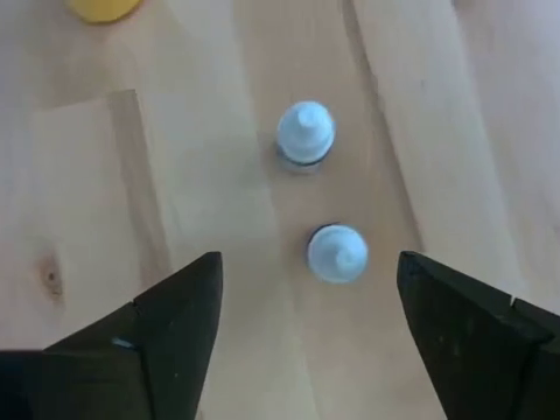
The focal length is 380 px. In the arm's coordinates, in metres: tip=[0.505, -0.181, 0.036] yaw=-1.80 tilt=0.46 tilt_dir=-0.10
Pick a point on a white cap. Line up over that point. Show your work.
White cap: pixel (306, 123)
Where the gripper would land: (316, 268)
Offset right in the picture ≈ -0.003 m
Offset up in the picture ≈ 0.042 m
Picture right, in the arm's axes = (cos(yaw), sin(yaw)) = (cos(-1.80), sin(-1.80)) = (-0.227, -0.974)
Picture up, in the arm's axes = (-sin(yaw), cos(yaw)) = (0.974, -0.227)
Move = offset right × picture right + offset up × picture up = -0.003 × (-0.227, -0.974) + 0.042 × (0.974, -0.227) = (0.042, -0.007) m
New position = tip + move = (0.505, -0.181) + (0.042, -0.007) = (0.547, -0.188) m
Length of the move = √(0.042² + (-0.007)²) = 0.043 m
Lined up to begin with (within 0.02 m)? 0.043 ≥ 0.02, so no
